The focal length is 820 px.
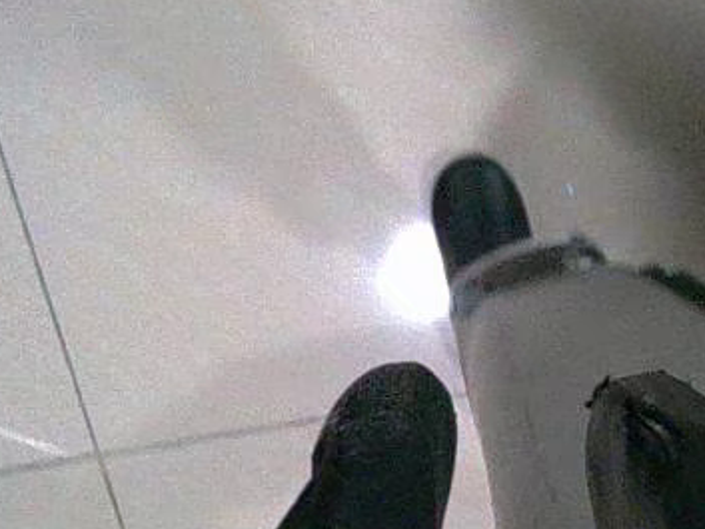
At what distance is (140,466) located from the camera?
0.67 metres

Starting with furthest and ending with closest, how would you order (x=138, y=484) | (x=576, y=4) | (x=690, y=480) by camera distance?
(x=138, y=484) → (x=576, y=4) → (x=690, y=480)

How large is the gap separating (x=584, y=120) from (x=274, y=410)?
31.9cm

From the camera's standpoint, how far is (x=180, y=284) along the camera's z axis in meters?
0.62

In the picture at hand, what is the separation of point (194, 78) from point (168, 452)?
0.29 metres

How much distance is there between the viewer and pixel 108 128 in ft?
1.98

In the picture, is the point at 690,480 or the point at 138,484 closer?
the point at 690,480

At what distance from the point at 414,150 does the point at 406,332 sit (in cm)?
13.6

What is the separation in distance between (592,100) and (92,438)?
45.8 cm

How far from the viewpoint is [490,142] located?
1.868ft

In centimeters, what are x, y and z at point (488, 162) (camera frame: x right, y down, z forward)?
(9.6, -7.1, 57.5)

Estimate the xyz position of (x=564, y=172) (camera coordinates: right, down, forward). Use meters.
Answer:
(0.151, -0.065, 0.573)

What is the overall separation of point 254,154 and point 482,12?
0.598ft

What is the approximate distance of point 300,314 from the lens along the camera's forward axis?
0.62 metres

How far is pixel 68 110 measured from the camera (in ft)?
1.99

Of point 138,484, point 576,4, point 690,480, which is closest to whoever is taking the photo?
point 690,480

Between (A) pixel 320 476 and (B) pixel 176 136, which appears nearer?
(A) pixel 320 476

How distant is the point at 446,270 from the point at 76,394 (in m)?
0.30

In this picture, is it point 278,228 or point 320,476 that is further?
point 278,228

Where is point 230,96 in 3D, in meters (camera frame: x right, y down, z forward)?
(-0.081, -0.113, 0.586)

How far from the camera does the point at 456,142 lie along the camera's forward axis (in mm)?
569

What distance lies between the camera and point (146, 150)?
0.60 metres

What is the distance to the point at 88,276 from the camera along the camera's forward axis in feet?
2.06
